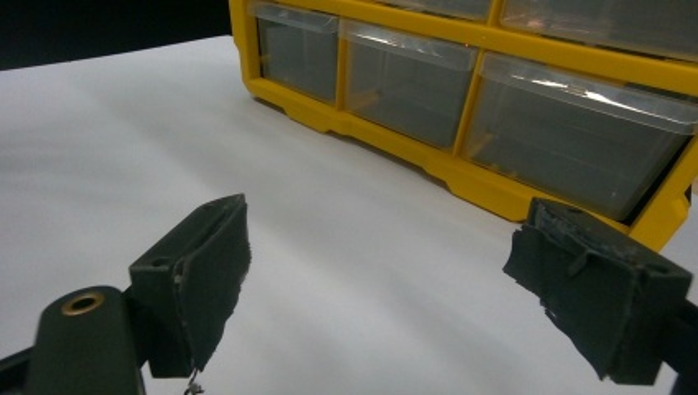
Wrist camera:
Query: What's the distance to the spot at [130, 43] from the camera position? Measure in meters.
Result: approximately 0.537 meters
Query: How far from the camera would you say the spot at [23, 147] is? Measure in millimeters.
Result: approximately 309 millimeters
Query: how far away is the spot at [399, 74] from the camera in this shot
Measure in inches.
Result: approximately 11.1 inches
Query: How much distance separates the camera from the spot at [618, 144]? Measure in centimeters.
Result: approximately 20.5 centimeters
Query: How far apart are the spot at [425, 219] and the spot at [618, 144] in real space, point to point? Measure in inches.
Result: approximately 4.8 inches
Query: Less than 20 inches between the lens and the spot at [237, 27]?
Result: yep
